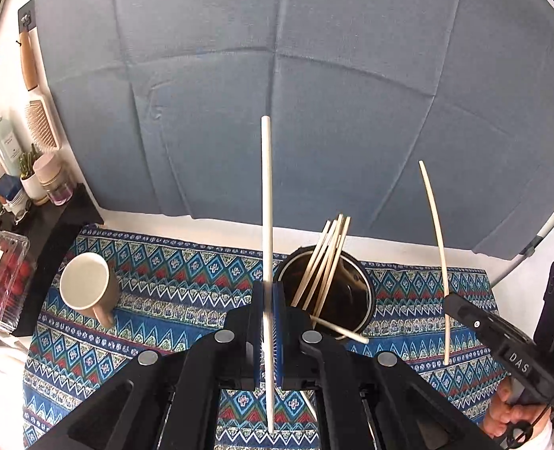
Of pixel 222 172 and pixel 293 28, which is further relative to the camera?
pixel 222 172

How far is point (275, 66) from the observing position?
0.240 m

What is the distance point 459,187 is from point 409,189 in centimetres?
10.6

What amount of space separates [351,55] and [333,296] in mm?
285

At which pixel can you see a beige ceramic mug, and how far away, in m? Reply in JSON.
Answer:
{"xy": [87, 283], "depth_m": 0.307}

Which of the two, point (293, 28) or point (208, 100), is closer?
point (293, 28)

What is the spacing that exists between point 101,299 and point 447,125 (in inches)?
21.70

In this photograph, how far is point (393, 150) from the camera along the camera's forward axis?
1.025 feet

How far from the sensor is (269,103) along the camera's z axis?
0.277m

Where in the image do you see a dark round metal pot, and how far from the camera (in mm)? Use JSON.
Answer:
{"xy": [357, 291], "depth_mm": 255}

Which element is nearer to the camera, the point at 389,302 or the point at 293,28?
the point at 293,28

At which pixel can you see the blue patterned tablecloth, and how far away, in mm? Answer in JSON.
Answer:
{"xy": [170, 286], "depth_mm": 370}

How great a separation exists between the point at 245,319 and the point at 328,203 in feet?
1.123

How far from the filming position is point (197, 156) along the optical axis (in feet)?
1.141

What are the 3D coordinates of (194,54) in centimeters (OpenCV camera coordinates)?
(-9.5, -20.3, 22.7)

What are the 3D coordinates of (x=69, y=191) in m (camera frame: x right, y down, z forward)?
(-0.423, -0.070, 0.363)

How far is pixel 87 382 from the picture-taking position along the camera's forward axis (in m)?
0.233

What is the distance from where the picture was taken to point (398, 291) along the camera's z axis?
0.417m

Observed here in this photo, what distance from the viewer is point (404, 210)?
403mm

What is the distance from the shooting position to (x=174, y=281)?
37.8 cm
